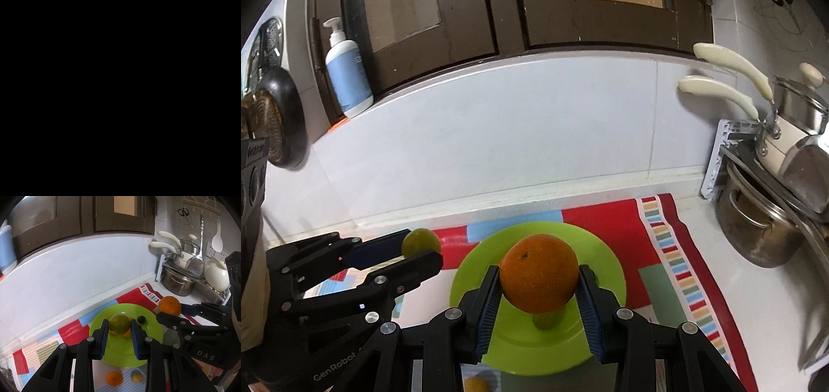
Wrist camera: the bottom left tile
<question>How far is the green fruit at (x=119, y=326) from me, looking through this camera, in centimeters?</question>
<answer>Roughly 10.8 cm.</answer>
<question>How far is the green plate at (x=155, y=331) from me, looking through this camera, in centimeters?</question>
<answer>Roughly 25.3 cm.</answer>
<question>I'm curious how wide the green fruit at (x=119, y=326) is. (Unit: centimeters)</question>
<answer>Roughly 2.8 cm.</answer>
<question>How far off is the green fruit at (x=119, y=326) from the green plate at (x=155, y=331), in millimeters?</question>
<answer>Roughly 193 mm.</answer>
